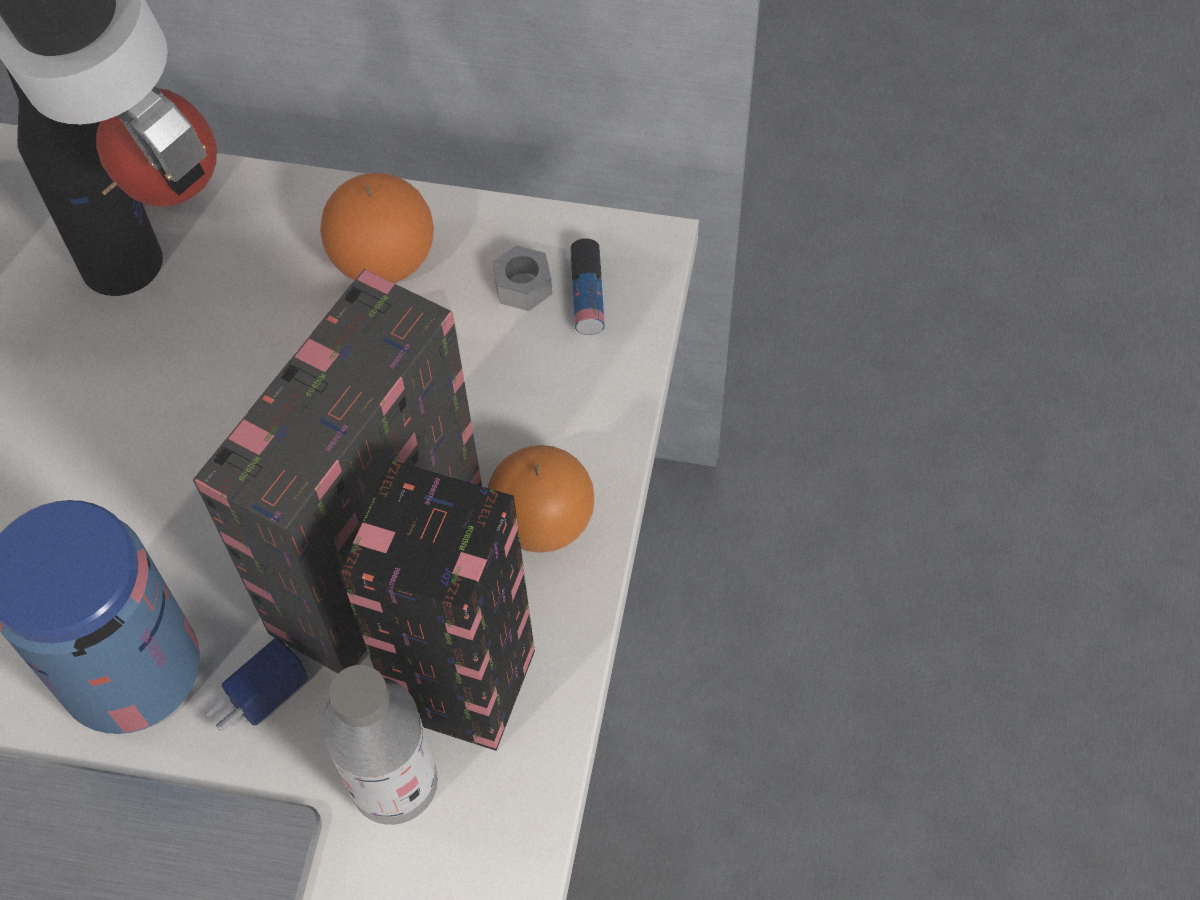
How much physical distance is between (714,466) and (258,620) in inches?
41.42

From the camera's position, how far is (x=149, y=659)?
3.029ft

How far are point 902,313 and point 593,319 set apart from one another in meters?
1.089

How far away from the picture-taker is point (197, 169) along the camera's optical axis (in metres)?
0.929

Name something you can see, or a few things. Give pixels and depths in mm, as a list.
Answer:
- box (444, 599): 798 mm
- battery (587, 287): 1121 mm

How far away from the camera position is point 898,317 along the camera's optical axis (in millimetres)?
2113

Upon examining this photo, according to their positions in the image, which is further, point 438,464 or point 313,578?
point 438,464

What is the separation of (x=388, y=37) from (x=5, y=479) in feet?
1.908

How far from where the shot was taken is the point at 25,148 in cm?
102.9

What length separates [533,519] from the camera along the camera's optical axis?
0.993 metres

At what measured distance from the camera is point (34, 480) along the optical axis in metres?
1.075

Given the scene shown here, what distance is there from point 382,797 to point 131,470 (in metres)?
0.316

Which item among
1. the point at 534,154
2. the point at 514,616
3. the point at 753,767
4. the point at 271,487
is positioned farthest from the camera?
the point at 753,767

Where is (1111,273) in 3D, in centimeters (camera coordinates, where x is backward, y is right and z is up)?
(-214.3, 68.7, 23.7)

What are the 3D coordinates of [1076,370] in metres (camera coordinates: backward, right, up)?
(-2.067, 0.617, 0.103)

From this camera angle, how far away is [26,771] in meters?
0.960

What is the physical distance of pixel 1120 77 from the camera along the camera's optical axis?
7.609 ft

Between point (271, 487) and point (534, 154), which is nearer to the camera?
point (271, 487)
